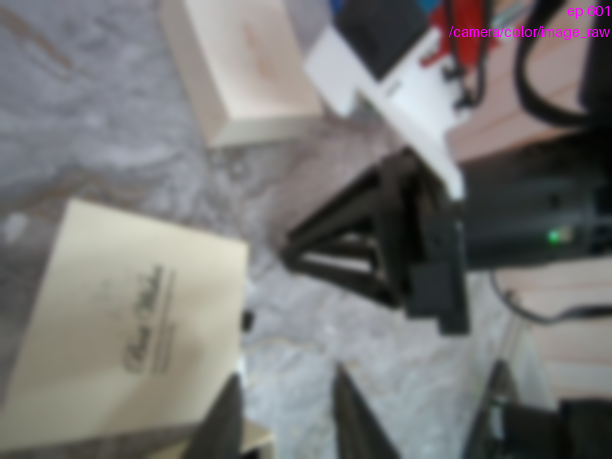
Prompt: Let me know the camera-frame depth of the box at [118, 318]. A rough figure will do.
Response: 0.10 m

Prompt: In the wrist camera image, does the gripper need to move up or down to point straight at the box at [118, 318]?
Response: up

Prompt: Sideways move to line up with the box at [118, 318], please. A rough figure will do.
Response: 0.07 m to the left

